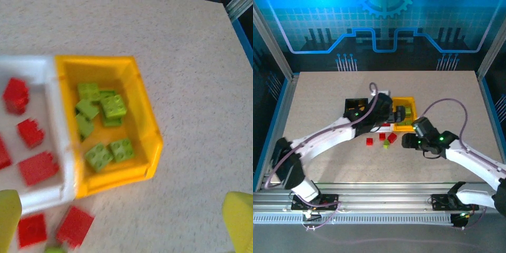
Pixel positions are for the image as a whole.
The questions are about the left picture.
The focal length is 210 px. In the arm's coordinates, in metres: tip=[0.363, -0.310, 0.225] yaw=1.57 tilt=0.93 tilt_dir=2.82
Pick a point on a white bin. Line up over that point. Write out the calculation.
White bin: pixel (61, 150)
Spot straight below the gripper: (61, 206)
Error right in the picture ≈ -0.015 m
Error up in the picture ≈ 0.059 m
Picture right, in the arm's axes = (cos(yaw), sin(yaw)) = (cos(1.57), sin(1.57)) = (0.001, 1.000)
Picture up, in the arm's axes = (-sin(yaw), cos(yaw)) = (-1.000, 0.001)
Move = error right × picture right + error up × picture up = -0.015 × (0.001, 1.000) + 0.059 × (-1.000, 0.001) = (-0.059, -0.015) m
Goal = tip + move = (0.363, -0.310) + (-0.059, -0.015) = (0.304, -0.325) m
Length of the move = √((-0.059)² + (-0.015)²) = 0.061 m
Lined up before moving (within 0.02 m)? 0.061 ≥ 0.02, so no
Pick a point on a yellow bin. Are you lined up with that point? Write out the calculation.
Yellow bin: pixel (149, 129)
Spot straight below the gripper: (61, 206)
Error right in the picture ≈ 0.099 m
Error up in the picture ≈ 0.101 m
Picture right, in the arm's axes = (cos(yaw), sin(yaw)) = (cos(1.57), sin(1.57)) = (0.001, 1.000)
Picture up, in the arm's axes = (-sin(yaw), cos(yaw)) = (-1.000, 0.001)
Move = error right × picture right + error up × picture up = 0.099 × (0.001, 1.000) + 0.101 × (-1.000, 0.001) = (-0.101, 0.099) m
Goal = tip + move = (0.363, -0.310) + (-0.101, 0.099) = (0.262, -0.211) m
Length of the move = √((-0.101)² + 0.099²) = 0.141 m
Lined up (within 0.02 m)? 0.141 ≥ 0.02, so no
